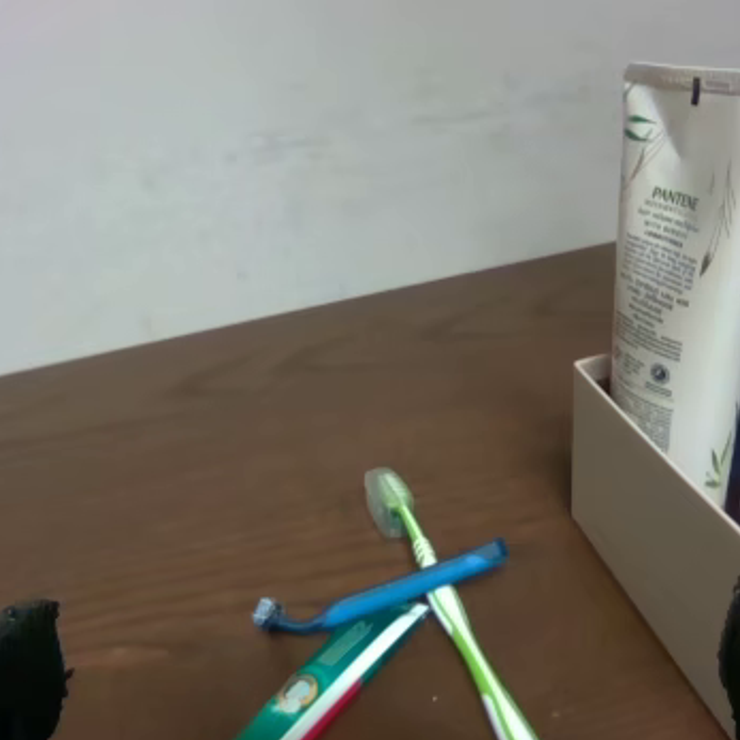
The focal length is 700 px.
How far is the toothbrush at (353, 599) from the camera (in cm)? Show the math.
Actual size ≈ 11.6 cm
Edges: (256, 624), (500, 563)
Size in pixels = sqrt((500 - 256)^2 + (624 - 563)^2) = 252 px
Depth = focal length * actual size / size in pixels = 700 * 11.6 / 252 = 32.2 cm
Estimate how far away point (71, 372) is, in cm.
58.6
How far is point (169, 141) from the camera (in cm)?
54.1
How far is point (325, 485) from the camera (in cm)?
40.9
